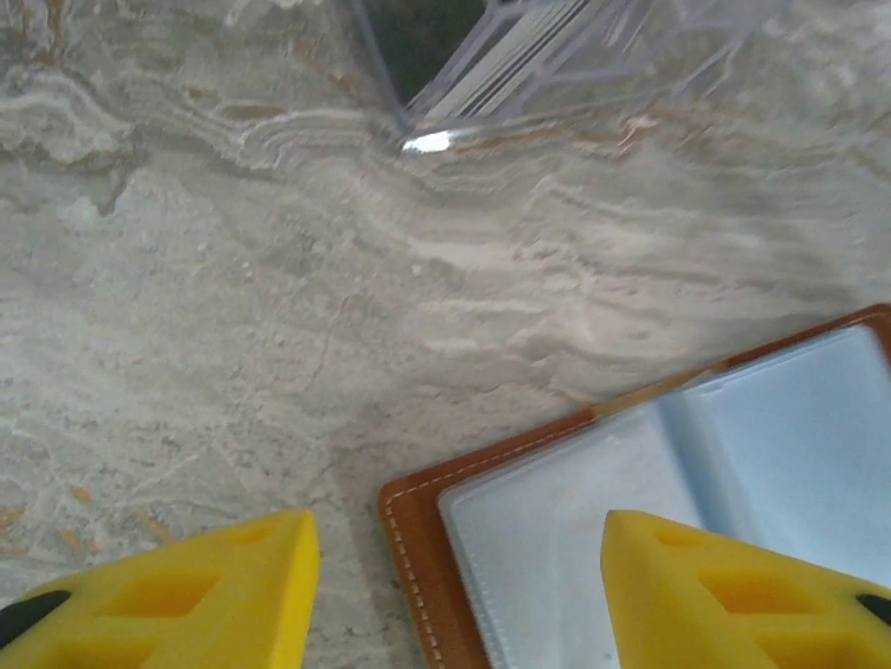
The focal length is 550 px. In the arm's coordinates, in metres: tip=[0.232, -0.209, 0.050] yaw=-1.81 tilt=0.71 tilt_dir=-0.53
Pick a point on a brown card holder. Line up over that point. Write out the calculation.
Brown card holder: pixel (407, 502)
Spot straight below the gripper: (426, 521)
Gap right in the picture ≈ -0.004 m
Gap up in the picture ≈ 0.004 m
Picture right, in the arm's axes = (cos(yaw), sin(yaw)) = (cos(-1.81), sin(-1.81)) = (-0.237, -0.972)
Picture up, in the arm's axes = (-sin(yaw), cos(yaw)) = (0.972, -0.237)
Move = gap right × picture right + gap up × picture up = -0.004 × (-0.237, -0.972) + 0.004 × (0.972, -0.237) = (0.005, 0.003) m
New position = tip + move = (0.232, -0.209) + (0.005, 0.003) = (0.237, -0.206) m
Length of the move = √(0.005² + 0.003²) = 0.006 m
Lined up to begin with (within 0.02 m)? 0.006 < 0.02, so yes
